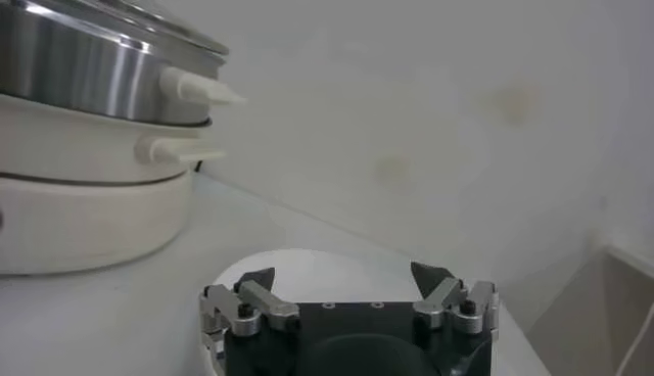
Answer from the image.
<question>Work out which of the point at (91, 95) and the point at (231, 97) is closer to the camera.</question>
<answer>The point at (91, 95).</answer>
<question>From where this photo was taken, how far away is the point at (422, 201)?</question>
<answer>62.6 centimeters.</answer>
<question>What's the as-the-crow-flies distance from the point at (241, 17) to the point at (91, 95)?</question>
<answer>45.3 centimeters.</answer>
